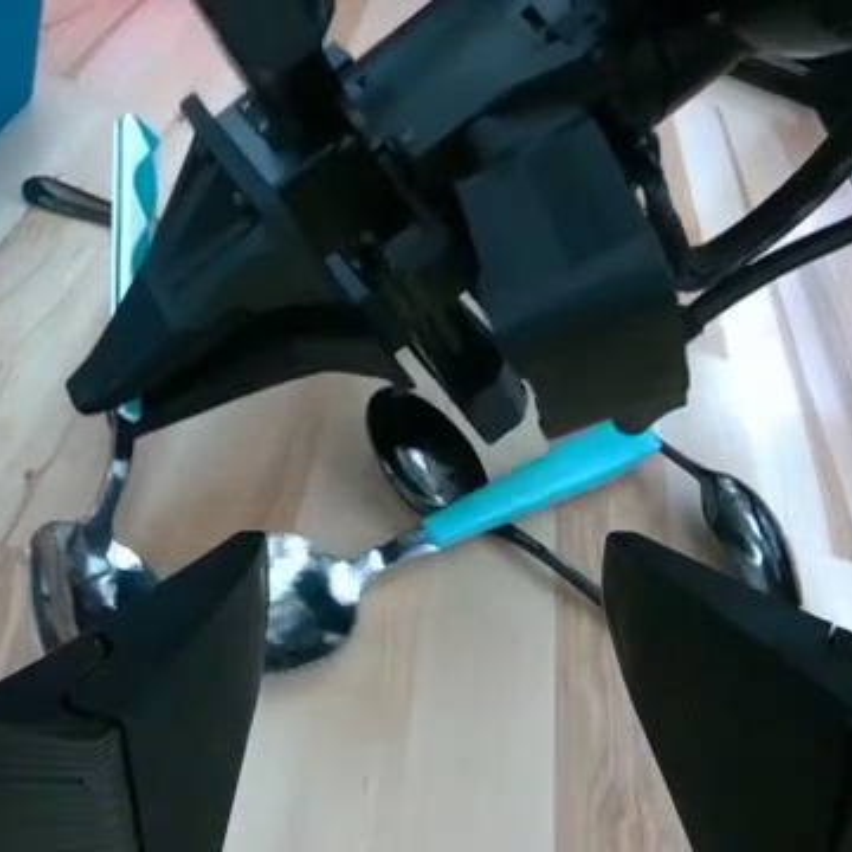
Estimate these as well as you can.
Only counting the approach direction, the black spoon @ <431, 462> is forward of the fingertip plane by 5.3 inches.
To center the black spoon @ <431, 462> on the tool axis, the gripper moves 0.4 inches to the right and 1.5 inches down.
